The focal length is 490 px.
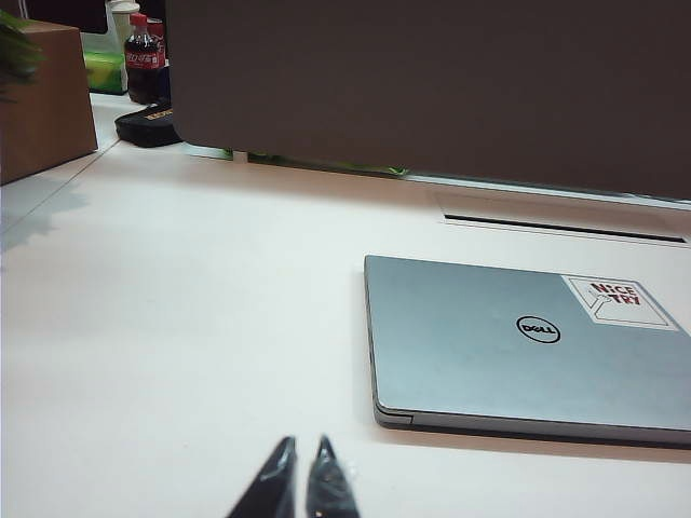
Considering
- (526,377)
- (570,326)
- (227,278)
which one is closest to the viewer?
(526,377)

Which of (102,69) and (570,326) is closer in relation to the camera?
(570,326)

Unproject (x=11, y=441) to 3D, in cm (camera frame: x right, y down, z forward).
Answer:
(-22.5, 11.9, 32.1)

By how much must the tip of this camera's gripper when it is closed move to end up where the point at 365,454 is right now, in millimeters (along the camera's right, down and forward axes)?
(17, 99, 251)

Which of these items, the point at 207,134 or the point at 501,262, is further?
the point at 207,134

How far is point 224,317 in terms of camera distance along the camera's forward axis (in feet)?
1.500

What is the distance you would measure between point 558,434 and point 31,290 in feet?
1.552

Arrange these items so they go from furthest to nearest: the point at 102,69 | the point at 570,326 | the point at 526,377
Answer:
the point at 102,69, the point at 570,326, the point at 526,377

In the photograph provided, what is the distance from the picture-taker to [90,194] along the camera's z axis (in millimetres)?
635

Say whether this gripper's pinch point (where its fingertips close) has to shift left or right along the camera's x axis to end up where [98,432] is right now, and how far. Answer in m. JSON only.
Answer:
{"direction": "left", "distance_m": 0.166}

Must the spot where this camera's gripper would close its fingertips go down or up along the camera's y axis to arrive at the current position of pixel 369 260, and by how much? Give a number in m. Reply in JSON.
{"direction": "up", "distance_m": 0.037}

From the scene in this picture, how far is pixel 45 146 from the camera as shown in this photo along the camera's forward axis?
66.3 centimetres

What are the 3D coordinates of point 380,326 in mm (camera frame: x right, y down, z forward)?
(23, 60, 440)

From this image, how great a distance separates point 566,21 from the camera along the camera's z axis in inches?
26.94

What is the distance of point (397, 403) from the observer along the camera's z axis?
1.191 feet

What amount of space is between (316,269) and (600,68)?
52.2 cm

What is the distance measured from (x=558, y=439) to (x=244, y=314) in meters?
0.288

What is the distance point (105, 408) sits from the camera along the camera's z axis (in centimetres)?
35.4

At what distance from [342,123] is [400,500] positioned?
1.891ft

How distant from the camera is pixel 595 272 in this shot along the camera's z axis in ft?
2.051

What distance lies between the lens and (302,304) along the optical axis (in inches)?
19.24

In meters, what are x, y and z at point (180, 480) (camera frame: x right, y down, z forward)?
(-0.110, 0.140, 0.313)

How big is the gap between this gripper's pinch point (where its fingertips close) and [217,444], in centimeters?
27.4

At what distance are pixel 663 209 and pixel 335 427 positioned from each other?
2.495 feet

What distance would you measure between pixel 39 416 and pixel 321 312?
240 mm

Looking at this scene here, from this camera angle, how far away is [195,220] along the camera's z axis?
0.612 m
